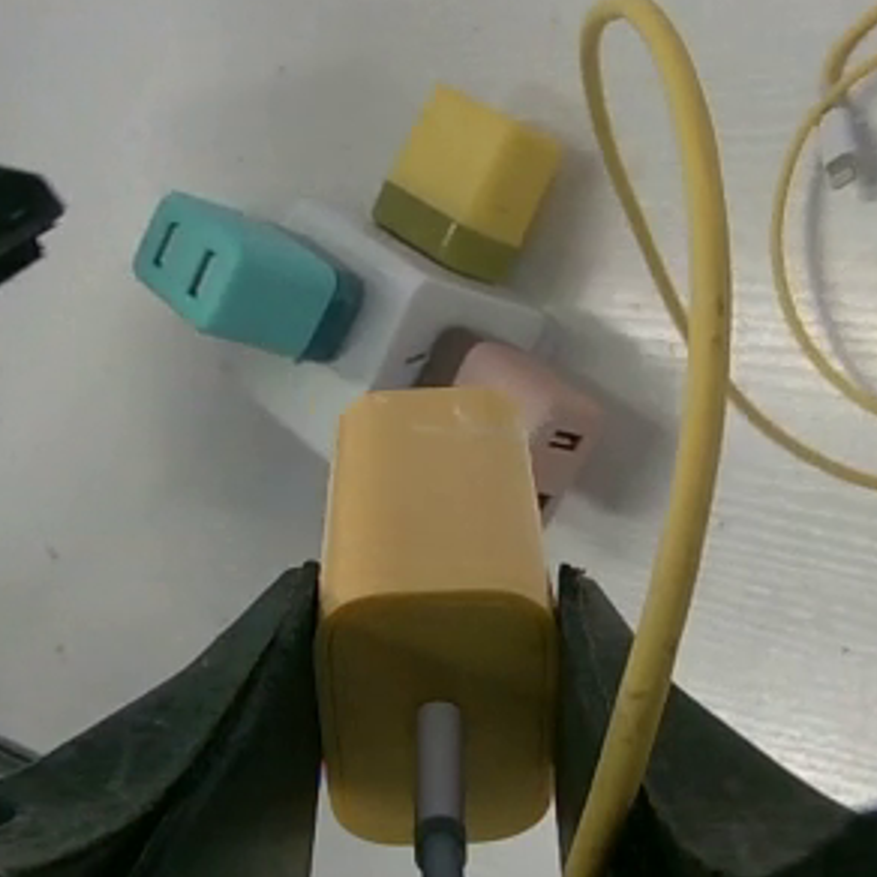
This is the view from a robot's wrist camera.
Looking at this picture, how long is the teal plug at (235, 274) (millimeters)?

57 mm

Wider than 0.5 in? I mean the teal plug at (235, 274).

Yes

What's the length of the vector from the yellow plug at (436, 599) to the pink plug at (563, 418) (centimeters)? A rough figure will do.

20 cm

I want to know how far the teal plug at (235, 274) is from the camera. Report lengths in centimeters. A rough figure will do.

29 cm

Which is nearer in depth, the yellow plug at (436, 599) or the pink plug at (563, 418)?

The yellow plug

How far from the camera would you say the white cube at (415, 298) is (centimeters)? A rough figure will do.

31 cm

